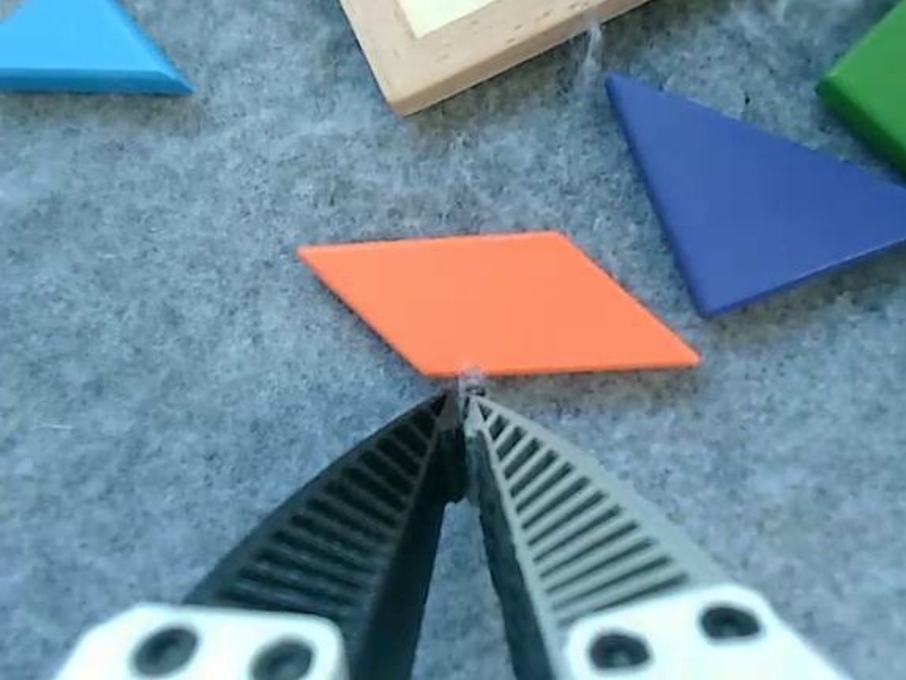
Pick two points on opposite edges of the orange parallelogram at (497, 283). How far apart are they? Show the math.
Physical span ≈ 2.5 cm
Endpoints: (495, 233), (501, 375)
Apparent span = √((501 - 495)² + (375 - 233)²) = 142 px
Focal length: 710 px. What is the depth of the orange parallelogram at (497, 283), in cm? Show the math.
Distance = focal length × physical span / apparent span = 710 × 2.5 / 142 = 12.5 cm
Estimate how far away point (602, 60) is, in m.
0.137
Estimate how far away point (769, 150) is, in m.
0.123
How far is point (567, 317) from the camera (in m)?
0.124
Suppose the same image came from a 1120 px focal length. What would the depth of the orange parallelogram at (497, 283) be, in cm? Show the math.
Distance = focal length × physical span / apparent span = 1120 × 2.5 / 142 = 19.7 cm
